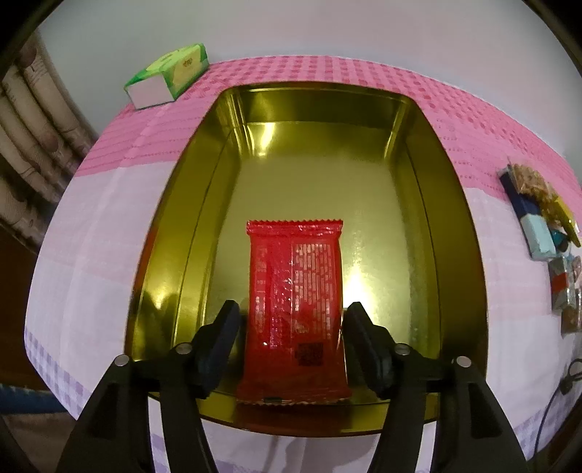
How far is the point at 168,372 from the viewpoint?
2.44 inches

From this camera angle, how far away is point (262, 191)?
0.163 meters

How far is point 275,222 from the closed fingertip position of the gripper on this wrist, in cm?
5.2

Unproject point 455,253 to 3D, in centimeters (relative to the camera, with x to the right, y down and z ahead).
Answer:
(9.9, 0.4, 10.9)

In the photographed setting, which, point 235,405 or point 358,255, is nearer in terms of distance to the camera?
point 235,405

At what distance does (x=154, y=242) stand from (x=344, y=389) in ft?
0.419

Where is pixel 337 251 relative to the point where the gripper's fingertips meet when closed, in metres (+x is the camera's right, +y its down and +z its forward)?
(0.027, -0.032, 0.001)

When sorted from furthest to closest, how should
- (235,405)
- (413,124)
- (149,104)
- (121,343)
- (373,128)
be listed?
(149,104) → (373,128) → (413,124) → (121,343) → (235,405)

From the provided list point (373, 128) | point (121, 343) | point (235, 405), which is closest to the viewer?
point (235, 405)

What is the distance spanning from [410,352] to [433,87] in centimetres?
41.1

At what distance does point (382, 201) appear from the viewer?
0.155 m

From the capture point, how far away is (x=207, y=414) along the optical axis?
0.067m

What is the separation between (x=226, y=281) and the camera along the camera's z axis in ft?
0.448

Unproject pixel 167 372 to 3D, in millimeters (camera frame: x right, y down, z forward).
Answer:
(-45, 45, 62)

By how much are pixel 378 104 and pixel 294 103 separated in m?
0.077

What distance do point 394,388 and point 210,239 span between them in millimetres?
138

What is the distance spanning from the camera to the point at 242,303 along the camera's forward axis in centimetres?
13.1

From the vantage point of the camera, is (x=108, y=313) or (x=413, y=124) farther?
(x=413, y=124)

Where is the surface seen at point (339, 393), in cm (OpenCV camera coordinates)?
(2.6, 7.8, 9.9)

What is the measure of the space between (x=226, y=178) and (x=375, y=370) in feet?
0.540

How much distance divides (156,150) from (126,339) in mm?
207

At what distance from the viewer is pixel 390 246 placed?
141 millimetres

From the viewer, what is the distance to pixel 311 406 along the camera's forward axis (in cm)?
10.3

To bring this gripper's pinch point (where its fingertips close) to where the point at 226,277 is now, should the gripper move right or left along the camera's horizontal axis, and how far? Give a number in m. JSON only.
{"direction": "left", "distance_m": 0.042}

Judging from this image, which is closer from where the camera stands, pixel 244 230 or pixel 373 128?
pixel 244 230

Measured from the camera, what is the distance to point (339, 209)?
0.505 feet

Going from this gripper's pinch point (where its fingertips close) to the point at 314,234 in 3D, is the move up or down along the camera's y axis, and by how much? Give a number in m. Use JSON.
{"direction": "up", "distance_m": 0.042}
